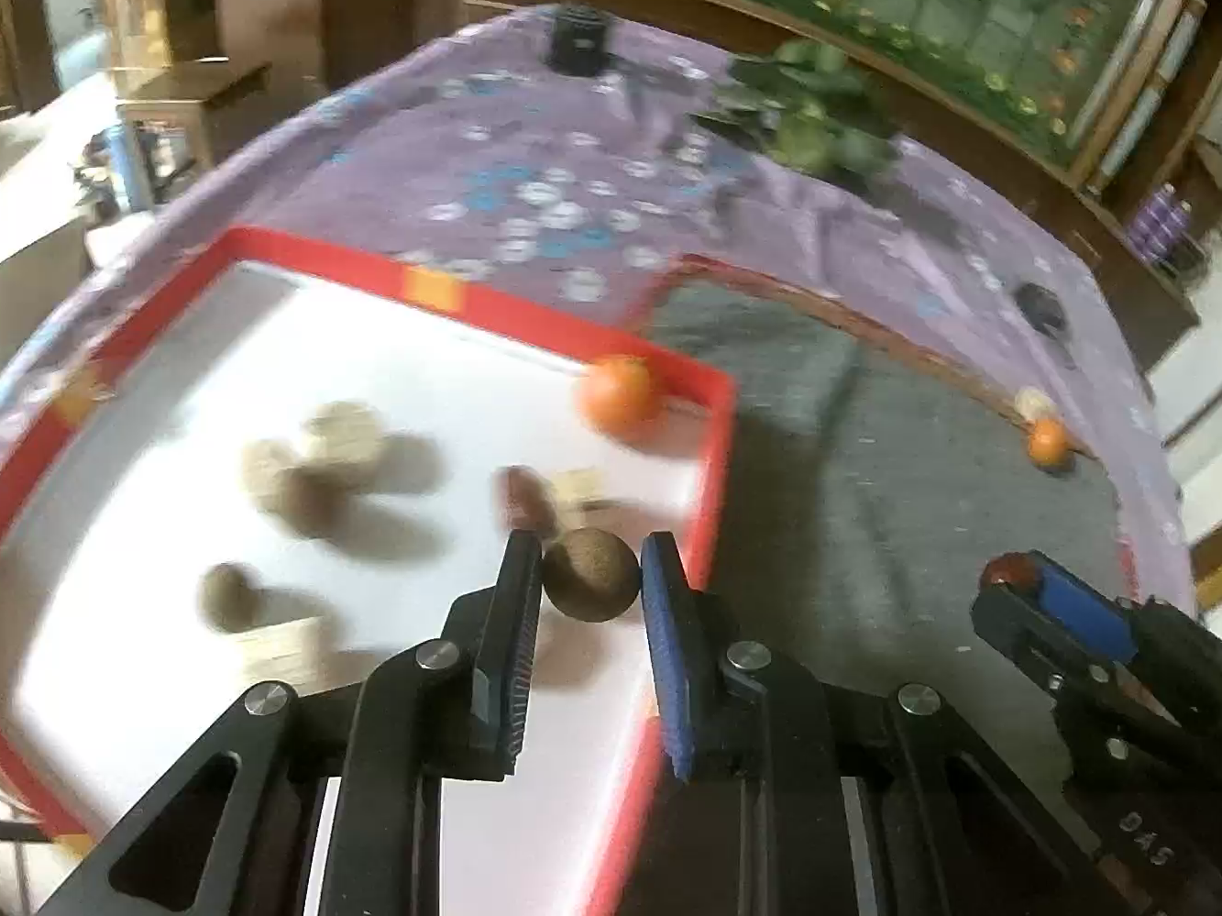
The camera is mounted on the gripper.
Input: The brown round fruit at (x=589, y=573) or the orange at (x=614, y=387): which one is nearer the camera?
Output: Should be the brown round fruit.
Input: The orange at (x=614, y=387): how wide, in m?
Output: 0.036 metres wide.
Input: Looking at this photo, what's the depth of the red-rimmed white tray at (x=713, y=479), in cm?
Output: Looks like 19.3 centimetres.
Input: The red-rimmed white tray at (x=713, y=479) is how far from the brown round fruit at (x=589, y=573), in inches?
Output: It's about 3.5 inches.
